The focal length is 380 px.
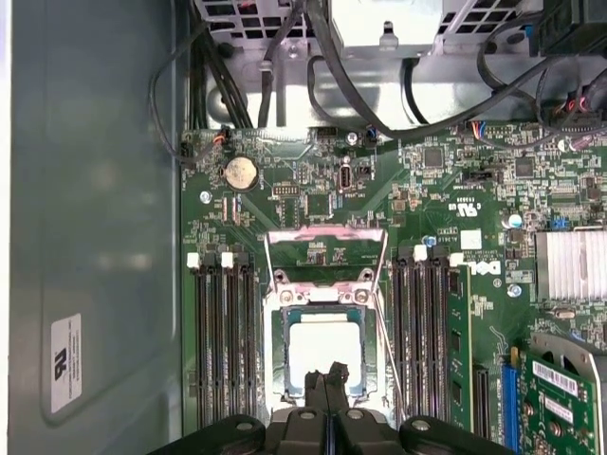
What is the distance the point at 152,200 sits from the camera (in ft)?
0.69

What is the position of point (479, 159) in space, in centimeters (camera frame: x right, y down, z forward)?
(11.5, -4.7, 24.3)

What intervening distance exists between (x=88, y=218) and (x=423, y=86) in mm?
223

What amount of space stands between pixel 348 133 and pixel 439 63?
8.5 cm

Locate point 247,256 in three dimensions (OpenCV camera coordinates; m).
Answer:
(-0.033, 0.014, 0.225)

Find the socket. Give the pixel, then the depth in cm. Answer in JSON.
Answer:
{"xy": [282, 342], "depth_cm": 23.9}

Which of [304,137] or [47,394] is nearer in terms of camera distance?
[47,394]

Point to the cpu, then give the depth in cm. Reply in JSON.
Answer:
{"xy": [324, 344], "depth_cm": 23.2}

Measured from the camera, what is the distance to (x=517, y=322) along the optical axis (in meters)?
0.24

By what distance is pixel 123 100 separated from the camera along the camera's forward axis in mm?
179

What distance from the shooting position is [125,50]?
18.1 centimetres

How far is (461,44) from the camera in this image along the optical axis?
0.26 metres

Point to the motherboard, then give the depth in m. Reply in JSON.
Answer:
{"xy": [446, 190], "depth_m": 0.243}

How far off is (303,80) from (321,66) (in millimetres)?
16

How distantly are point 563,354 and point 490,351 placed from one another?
2.07 inches

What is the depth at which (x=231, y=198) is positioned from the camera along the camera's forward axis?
0.24m

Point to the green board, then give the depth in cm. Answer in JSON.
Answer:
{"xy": [313, 199], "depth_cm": 24.4}

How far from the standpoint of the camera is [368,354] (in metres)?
0.24

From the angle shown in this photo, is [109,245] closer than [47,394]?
No

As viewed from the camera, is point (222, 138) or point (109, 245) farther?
point (222, 138)

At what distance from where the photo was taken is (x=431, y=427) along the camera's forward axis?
0.347ft
